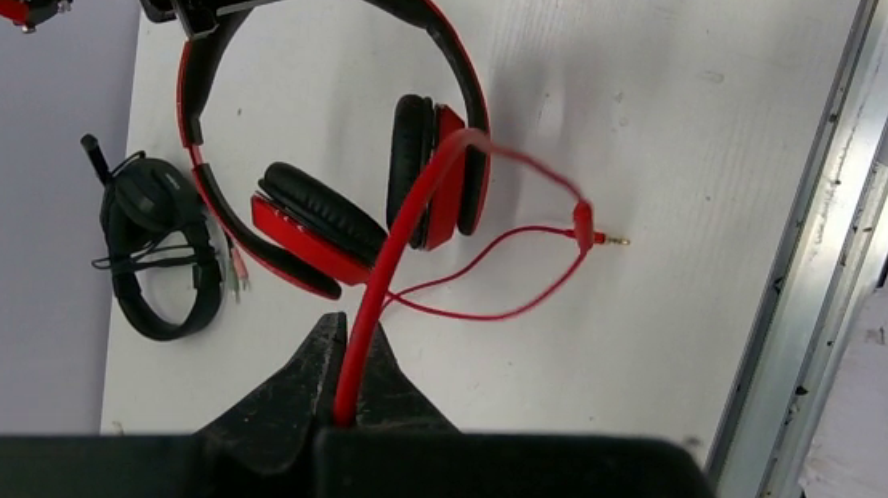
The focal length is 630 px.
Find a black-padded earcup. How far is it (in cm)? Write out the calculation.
Location: (300, 194)
Opposite edges: (311, 230), (336, 192)
Size in the image = √((336 − 311)² + (230 − 192)²) = 45 px
Real size ≈ 2.4 cm
Distance from the camera = focal length × real size / size in the image = 630 × 2.4 / 45 = 33.6 cm
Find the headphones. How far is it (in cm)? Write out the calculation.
Location: (151, 202)
Opposite edges: (126, 159), (177, 339)
Size in the image = √((177 − 126)² + (339 − 159)²) = 187 px
Real size ≈ 19.6 cm
Distance from the camera = focal length × real size / size in the image = 630 × 19.6 / 187 = 66.0 cm
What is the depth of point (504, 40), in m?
0.433
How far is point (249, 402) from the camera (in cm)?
9.3
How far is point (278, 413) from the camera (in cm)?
8.8
